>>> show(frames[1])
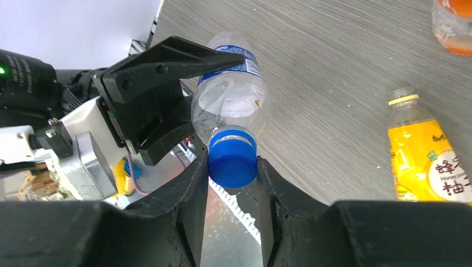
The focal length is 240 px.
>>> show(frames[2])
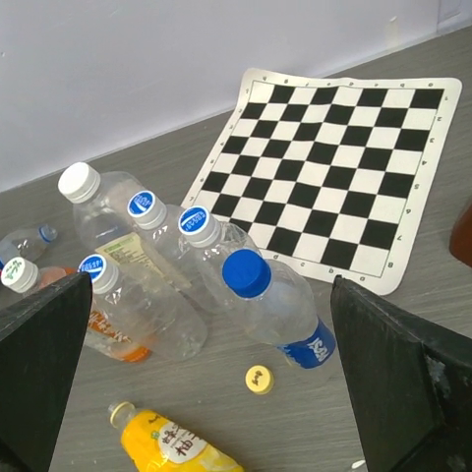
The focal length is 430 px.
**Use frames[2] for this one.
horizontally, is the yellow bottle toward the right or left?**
left

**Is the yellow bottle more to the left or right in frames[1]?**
right

